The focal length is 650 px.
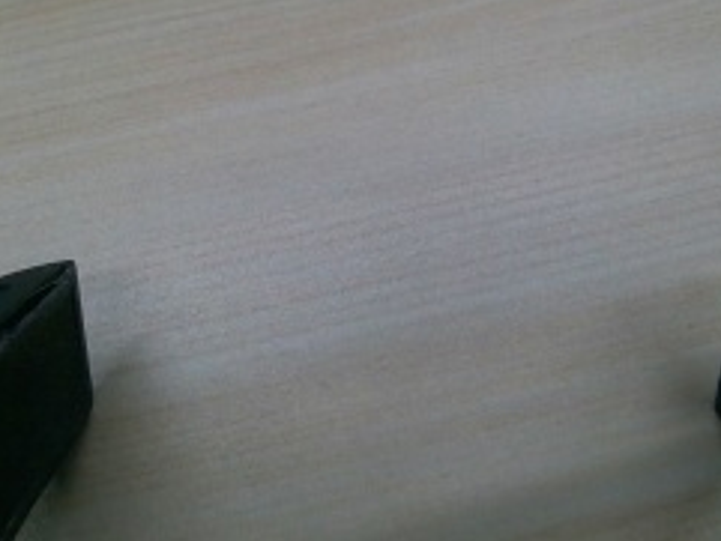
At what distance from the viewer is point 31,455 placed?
0.08m

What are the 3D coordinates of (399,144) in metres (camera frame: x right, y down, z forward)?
(0.007, -0.024, 0.124)

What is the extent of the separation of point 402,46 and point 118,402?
0.09m

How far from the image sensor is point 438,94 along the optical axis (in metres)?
0.13

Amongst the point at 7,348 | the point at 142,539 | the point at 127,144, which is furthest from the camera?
the point at 127,144

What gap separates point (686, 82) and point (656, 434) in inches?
2.79

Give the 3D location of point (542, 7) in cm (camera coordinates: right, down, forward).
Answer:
(3.8, -5.6, 13.6)

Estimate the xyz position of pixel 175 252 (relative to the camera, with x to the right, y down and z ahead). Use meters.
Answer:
(-0.033, -0.003, 0.116)

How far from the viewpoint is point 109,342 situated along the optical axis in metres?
0.11

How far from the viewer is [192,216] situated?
0.12 meters

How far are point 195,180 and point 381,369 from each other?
4.9cm

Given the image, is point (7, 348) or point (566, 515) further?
point (566, 515)

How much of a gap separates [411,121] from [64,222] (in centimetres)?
6.8

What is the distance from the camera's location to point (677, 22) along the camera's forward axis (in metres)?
0.14

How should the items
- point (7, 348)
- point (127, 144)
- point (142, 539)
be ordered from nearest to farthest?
point (7, 348) < point (142, 539) < point (127, 144)

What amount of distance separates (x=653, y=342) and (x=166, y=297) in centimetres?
8.4

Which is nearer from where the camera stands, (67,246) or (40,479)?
(40,479)

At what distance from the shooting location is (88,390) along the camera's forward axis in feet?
0.34

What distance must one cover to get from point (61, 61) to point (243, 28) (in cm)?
3.8

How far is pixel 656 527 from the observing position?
0.10m

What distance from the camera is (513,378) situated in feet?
0.36

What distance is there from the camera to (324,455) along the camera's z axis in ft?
0.34

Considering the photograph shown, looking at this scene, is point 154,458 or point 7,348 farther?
point 154,458
